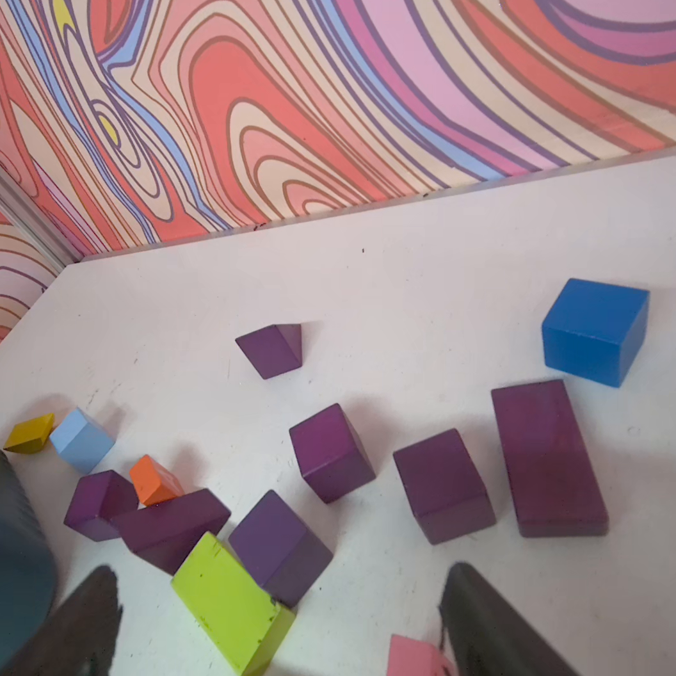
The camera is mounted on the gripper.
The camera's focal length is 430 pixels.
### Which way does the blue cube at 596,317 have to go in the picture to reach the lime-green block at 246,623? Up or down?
Down

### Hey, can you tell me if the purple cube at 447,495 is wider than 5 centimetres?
Nope

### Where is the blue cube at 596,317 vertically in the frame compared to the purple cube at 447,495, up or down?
Up

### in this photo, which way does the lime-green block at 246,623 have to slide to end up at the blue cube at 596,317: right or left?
Right

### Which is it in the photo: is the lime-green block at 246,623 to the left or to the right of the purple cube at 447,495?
Left

